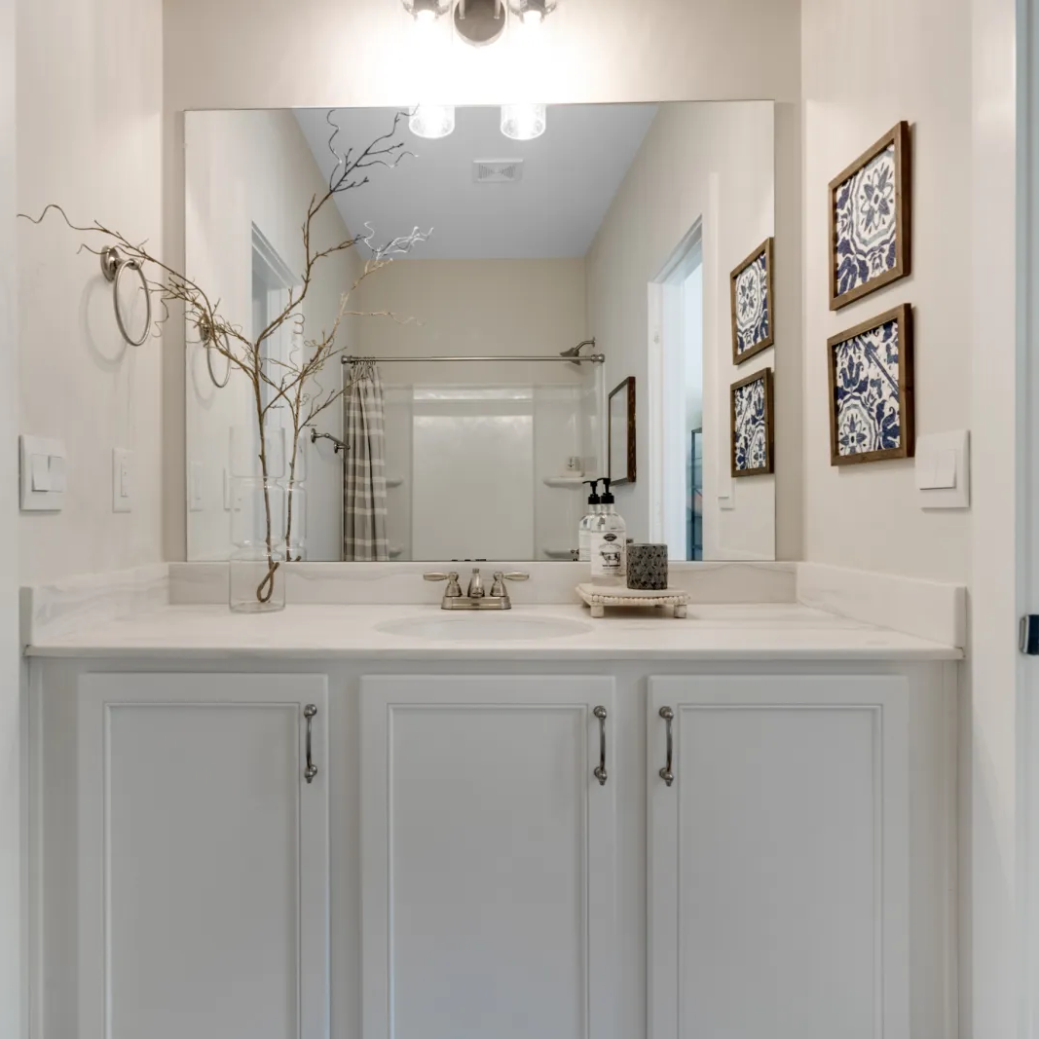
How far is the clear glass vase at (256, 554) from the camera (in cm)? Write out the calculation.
Edge pixels: (270, 480), (263, 612)
Physical span ≈ 30.0 cm
Apparent span = √((270 - 263)² + (612 - 480)²) = 132 px
Focal length ≈ 810 px
Distance = focal length · physical span / apparent span = 810 · 30.0 / 132 = 184.1 cm
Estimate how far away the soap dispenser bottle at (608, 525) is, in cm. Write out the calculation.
Edge pixels: (608, 480), (608, 586)
Physical span ≈ 23.8 cm
Apparent span = 586 - 480 = 106 px
Distance = focal length · physical span / apparent span = 810 · 23.8 / 106 = 181.9 cm
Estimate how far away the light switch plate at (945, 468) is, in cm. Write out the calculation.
Edge pixels: (942, 432), (942, 508)
Physical span ≈ 12.1 cm
Apparent span = 508 - 432 = 76 px
Distance = focal length · physical span / apparent span = 810 · 12.1 / 76 = 129.0 cm
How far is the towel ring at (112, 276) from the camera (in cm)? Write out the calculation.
Edge pixels: (115, 246), (143, 344)
Physical span ≈ 20.5 cm
Apparent span = √((143 - 115)² + (344 - 246)²) = 102 px
Distance = focal length · physical span / apparent span = 810 · 20.5 / 102 = 162.8 cm
